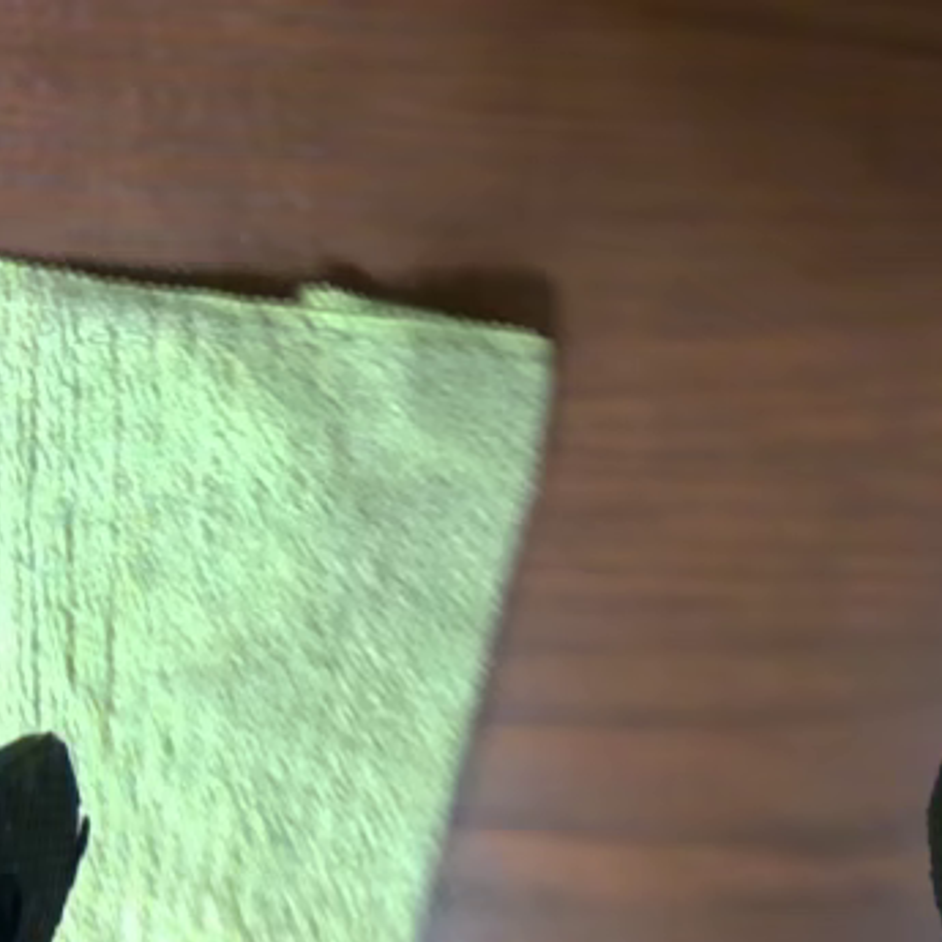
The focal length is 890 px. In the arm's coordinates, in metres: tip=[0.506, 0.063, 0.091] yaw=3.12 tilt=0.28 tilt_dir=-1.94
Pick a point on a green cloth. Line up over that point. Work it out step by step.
Green cloth: at (80, 506)
Where the gripper would land: (451, 577)
Gap right in the picture ≈ -0.076 m
Gap up in the picture ≈ 0.016 m
Picture right, in the arm's axes = (cos(yaw), sin(yaw)) = (cos(3.12), sin(3.12)) = (-1.000, 0.022)
Picture up, in the arm's axes = (-sin(yaw), cos(yaw)) = (-0.022, -1.000)
Move = gap right · picture right + gap up · picture up = -0.076 · (-1.000, 0.022) + 0.016 · (-0.022, -1.000) = (0.076, -0.018) m
New position = tip + move = (0.506, 0.063) + (0.076, -0.018) = (0.582, 0.045) m
Length of the move = √(0.076² + (-0.018)²) = 0.078 m
Lined up already (within 0.02 m)? 0.078 ≥ 0.02, so no
